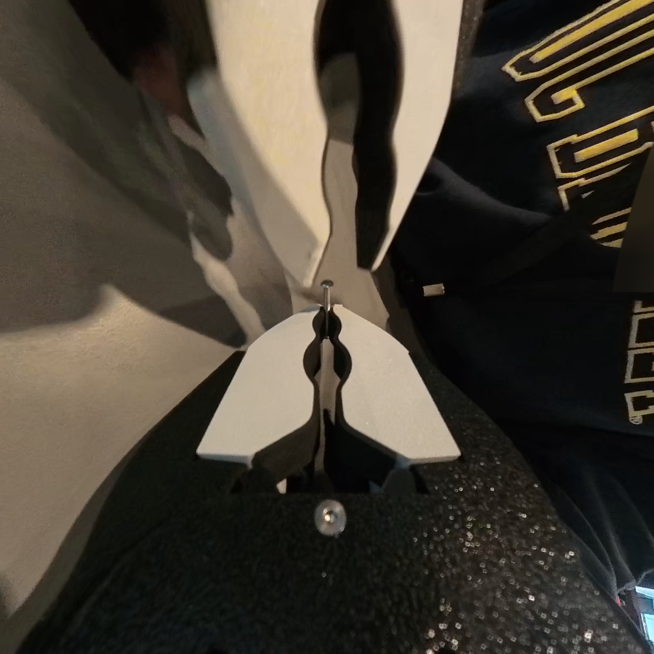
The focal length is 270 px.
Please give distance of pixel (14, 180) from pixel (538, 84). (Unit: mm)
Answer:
Close to 243 mm.
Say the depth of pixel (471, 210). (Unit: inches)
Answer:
The camera is 6.7 in from pixel (471, 210).
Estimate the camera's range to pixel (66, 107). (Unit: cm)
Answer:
Its depth is about 8.5 cm.
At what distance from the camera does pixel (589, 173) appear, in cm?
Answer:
Close to 15.5 cm.
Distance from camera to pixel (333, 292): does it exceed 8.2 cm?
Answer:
Yes.
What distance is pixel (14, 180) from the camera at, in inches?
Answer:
Estimated at 2.9 in.
